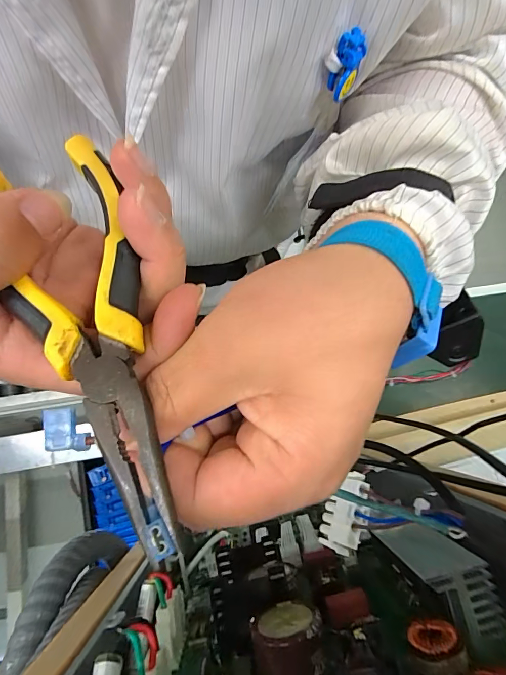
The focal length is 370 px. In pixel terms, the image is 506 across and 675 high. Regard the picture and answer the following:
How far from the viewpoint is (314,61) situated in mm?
204

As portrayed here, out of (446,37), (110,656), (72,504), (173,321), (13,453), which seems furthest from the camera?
(72,504)

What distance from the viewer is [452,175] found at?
0.173 metres

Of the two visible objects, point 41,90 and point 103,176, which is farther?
point 41,90

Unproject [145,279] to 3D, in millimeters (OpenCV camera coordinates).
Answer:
(-40, -22, 140)

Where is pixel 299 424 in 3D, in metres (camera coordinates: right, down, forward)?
(0.015, 0.028, 0.117)

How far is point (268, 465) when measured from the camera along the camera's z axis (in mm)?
119

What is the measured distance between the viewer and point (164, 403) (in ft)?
0.412

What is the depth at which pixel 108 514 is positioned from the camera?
0.889 metres

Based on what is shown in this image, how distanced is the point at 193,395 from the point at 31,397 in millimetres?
635

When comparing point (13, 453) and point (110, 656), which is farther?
point (13, 453)

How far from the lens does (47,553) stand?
1.065m

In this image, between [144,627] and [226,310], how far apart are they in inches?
6.29

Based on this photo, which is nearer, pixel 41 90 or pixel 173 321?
pixel 173 321

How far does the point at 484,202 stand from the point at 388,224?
2.77 inches

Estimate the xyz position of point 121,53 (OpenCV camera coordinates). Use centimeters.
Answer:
(-7.2, -15.4, 20.2)

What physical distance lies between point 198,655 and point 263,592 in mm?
60

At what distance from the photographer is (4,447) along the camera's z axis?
0.820 metres

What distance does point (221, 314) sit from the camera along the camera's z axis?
122mm

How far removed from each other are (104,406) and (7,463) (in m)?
0.876

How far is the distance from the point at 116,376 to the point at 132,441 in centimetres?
2.2

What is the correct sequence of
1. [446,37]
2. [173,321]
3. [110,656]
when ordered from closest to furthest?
[173,321], [110,656], [446,37]

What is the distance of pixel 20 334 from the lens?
5.24 inches
